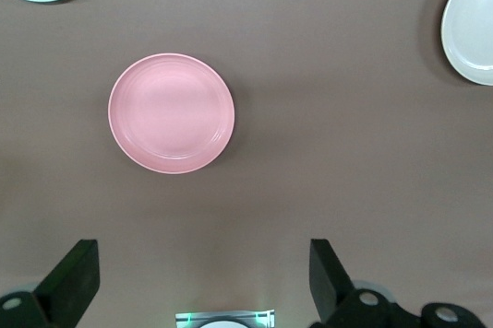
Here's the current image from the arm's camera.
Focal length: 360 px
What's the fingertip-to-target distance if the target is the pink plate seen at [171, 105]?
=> 43.3 cm, roughly.
